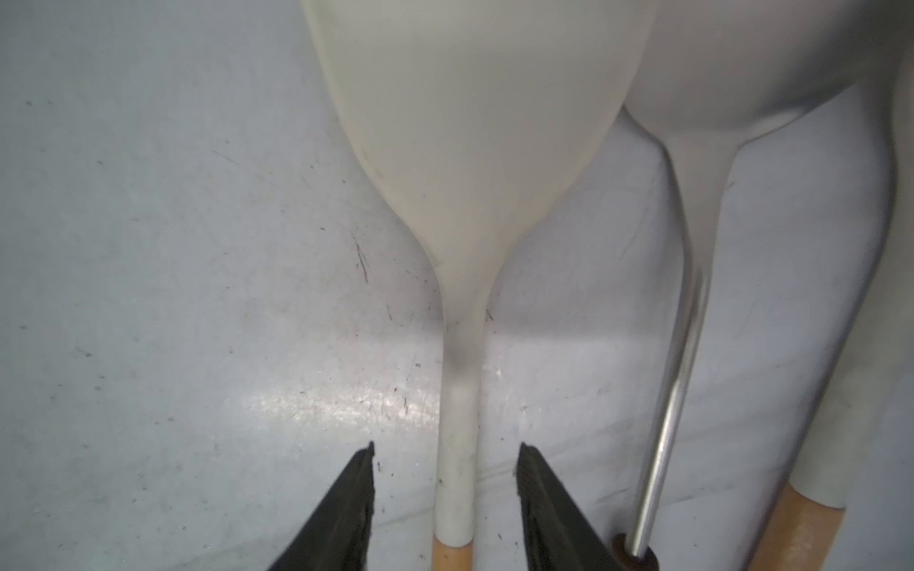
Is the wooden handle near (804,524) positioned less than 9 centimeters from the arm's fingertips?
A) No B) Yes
A) No

